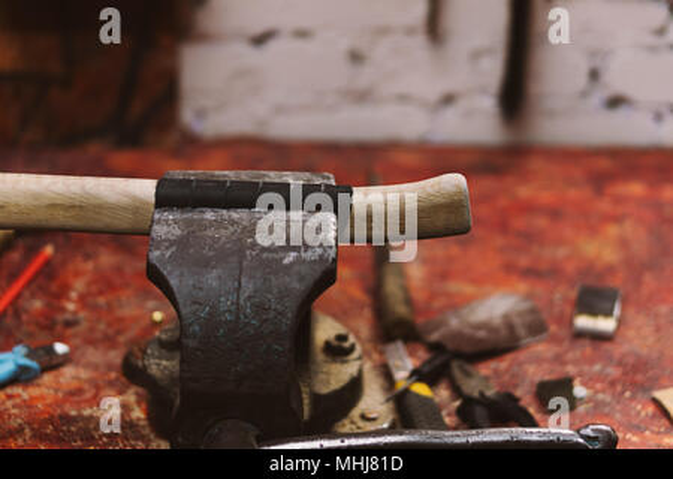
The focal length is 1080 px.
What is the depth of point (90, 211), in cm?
77.5
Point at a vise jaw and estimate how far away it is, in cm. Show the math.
Location: (237, 304)
Edges: (228, 172), (249, 427)
Span in pixels = √((249 - 228)² + (427 - 172)²) = 256 px
Physical span ≈ 17.0 cm
Distance from the camera = focal length · physical span / span in pixels = 1080 · 17.0 / 256 = 71.7 cm
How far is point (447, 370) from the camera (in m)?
0.918
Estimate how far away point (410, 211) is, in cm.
76.1
